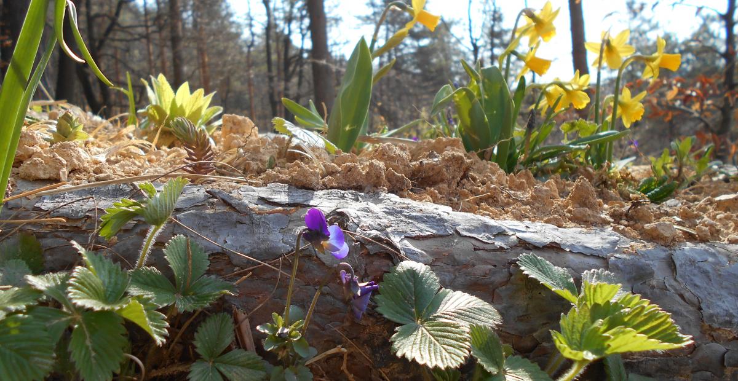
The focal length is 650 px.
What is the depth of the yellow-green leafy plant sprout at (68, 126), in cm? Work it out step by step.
Edges: (47, 139), (88, 138)
Actual span ≈ 3.4 cm
Apparent span = √((88 − 47)² + (139 − 138)²) = 41 px
Distance from the camera = focal length × actual span / apparent span = 650 × 3.4 / 41 = 53.9 cm
